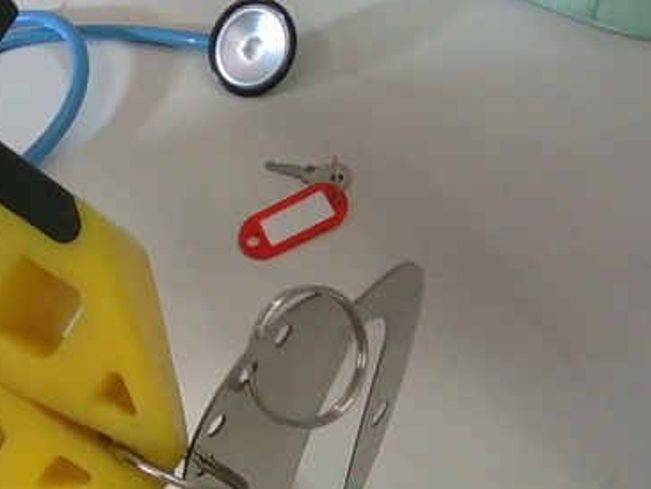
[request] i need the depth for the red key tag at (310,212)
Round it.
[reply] Depth: 30 cm.
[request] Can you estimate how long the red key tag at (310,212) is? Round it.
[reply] I'd put the red key tag at (310,212) at 5 cm.
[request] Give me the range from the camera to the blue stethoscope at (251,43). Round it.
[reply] Depth: 33 cm.
